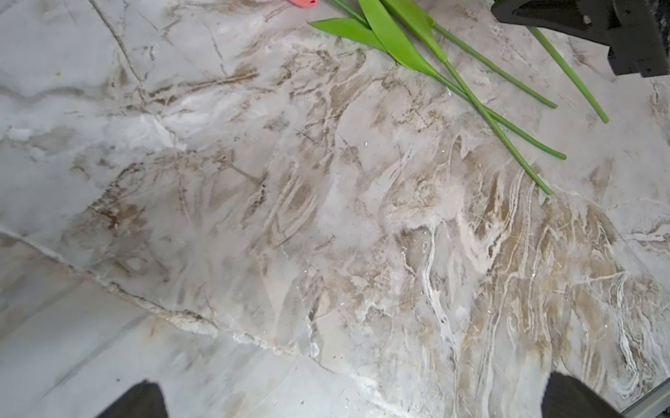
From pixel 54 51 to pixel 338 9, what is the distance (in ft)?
0.687

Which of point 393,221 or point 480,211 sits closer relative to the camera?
point 393,221

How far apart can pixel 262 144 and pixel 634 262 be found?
1.292ft

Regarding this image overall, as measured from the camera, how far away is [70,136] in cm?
24.5

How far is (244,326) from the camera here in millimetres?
258

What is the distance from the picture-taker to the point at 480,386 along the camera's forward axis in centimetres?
30.7

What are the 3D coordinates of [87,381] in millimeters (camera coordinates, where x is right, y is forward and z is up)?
(-131, 226, -85)

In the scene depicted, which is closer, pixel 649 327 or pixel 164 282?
pixel 164 282

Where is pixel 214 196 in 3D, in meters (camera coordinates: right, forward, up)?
(-0.079, 0.267, 0.009)

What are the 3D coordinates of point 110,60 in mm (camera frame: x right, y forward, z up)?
(-147, 262, 93)

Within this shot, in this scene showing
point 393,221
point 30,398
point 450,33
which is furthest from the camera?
point 450,33

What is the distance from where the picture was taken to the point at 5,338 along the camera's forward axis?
21.7 cm

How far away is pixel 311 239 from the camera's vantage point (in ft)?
0.932

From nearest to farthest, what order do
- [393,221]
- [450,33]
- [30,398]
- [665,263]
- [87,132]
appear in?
1. [30,398]
2. [87,132]
3. [393,221]
4. [450,33]
5. [665,263]

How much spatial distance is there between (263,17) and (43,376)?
25.7 cm

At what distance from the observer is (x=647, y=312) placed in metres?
0.392

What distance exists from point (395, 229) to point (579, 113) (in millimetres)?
277

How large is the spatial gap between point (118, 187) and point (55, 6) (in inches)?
4.76

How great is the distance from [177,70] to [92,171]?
0.272 feet

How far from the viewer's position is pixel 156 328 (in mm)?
241

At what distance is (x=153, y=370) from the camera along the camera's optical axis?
0.778ft

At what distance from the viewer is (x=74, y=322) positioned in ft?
0.750

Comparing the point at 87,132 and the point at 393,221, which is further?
the point at 393,221
